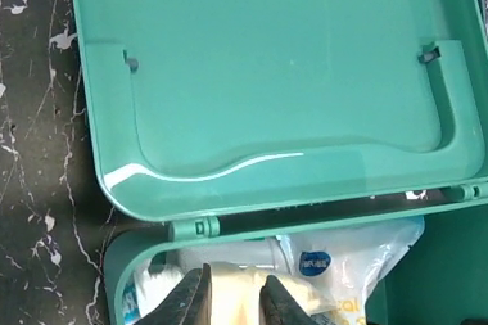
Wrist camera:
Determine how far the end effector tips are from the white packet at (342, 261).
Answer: 15.0 centimetres
